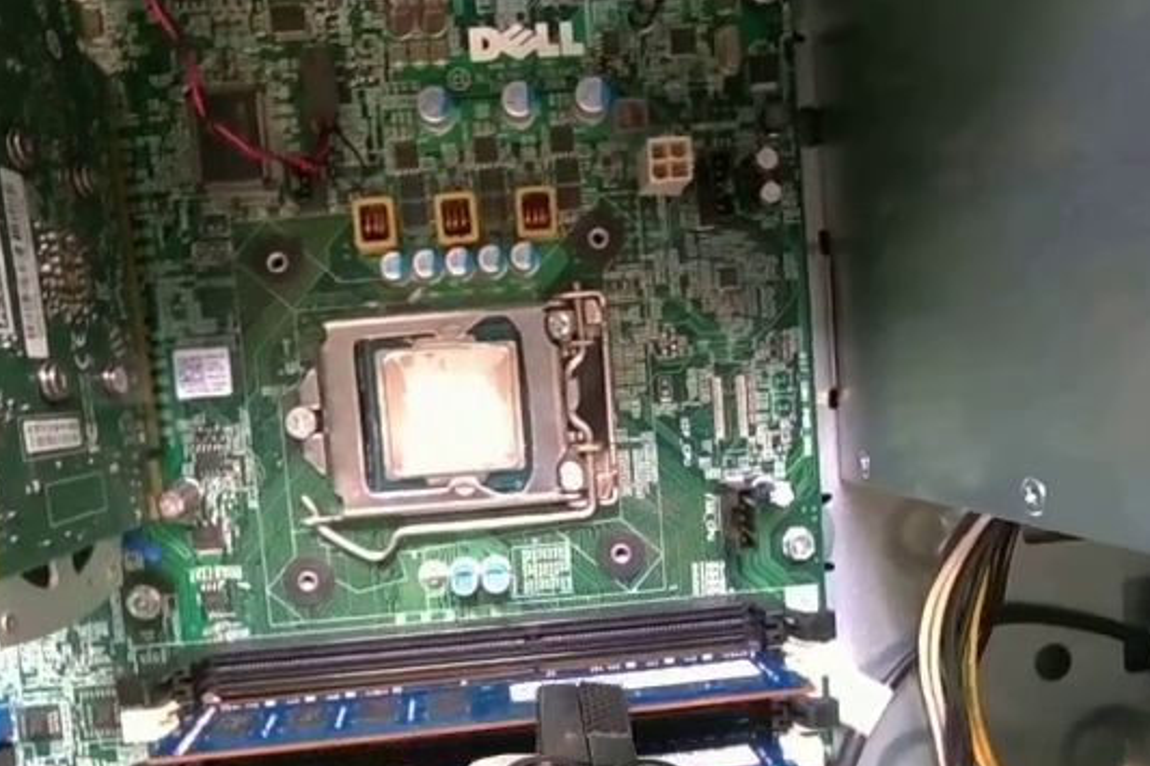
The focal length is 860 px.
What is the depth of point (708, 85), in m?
0.199
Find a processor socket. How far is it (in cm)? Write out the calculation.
Position in the image: (447, 421)
Edges: (303, 447), (612, 410)
Apparent size = √((612 − 303)² + (447 − 410)²) = 311 px
Physical size ≈ 7.3 cm
Depth = focal length × physical size ÷ apparent size = 860 × 7.3 ÷ 311 = 20.2 cm
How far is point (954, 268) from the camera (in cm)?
15.9
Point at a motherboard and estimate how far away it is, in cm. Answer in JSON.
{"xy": [365, 260], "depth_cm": 19.8}
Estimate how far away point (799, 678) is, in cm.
18.9
